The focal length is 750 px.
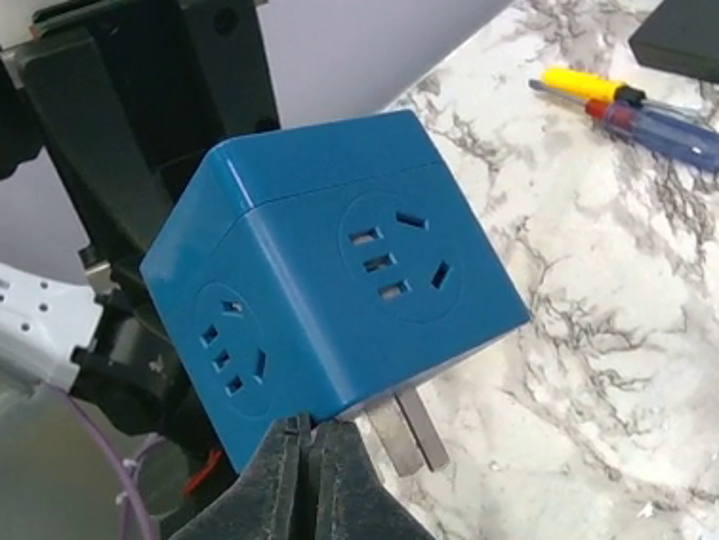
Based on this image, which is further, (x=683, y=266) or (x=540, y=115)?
(x=540, y=115)

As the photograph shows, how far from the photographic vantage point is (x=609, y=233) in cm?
50.1

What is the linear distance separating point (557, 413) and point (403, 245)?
0.324m

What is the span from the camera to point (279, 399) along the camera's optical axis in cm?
14.7

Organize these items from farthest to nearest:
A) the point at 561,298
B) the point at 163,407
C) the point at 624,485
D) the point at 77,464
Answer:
the point at 77,464, the point at 163,407, the point at 561,298, the point at 624,485

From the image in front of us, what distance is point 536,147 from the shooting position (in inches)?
23.31

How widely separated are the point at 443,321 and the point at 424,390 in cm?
37.4

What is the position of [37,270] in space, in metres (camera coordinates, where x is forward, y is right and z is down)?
(0.817, -0.353, 0.000)

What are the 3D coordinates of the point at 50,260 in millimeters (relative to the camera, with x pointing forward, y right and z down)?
(815, -337, -10)

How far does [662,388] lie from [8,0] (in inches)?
14.36

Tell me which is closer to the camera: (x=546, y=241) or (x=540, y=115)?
(x=546, y=241)

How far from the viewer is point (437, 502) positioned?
0.457m

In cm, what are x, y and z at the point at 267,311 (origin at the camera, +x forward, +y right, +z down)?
(14.4, -1.8, 0.8)

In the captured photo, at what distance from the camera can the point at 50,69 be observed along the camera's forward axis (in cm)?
20.1

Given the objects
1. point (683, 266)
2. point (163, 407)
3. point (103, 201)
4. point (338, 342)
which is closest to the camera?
point (338, 342)

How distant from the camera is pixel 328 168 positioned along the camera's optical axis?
0.155 metres

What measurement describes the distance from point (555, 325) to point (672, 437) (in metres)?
0.111

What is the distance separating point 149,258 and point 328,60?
0.629m

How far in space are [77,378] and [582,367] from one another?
13.23 inches

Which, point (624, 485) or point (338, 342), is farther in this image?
point (624, 485)

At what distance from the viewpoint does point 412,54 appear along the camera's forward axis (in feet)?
2.595

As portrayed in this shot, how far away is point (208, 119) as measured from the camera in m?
0.227

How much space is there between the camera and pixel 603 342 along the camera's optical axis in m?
0.455
